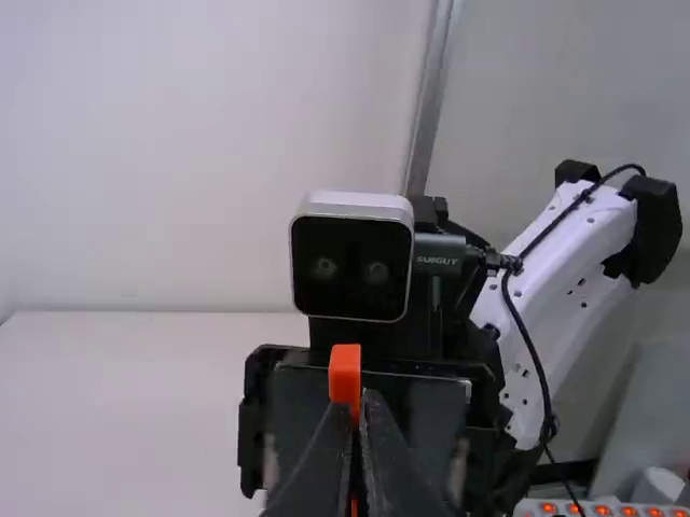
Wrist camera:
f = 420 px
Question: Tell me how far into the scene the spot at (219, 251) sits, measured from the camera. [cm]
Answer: about 87.6 cm

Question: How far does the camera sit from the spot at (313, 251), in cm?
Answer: about 14.4 cm

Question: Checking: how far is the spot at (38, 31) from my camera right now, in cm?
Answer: about 66.2 cm

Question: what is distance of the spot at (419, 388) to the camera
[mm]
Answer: about 149 mm

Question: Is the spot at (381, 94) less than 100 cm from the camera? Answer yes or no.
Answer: yes

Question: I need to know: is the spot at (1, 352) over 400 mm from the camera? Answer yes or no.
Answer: yes

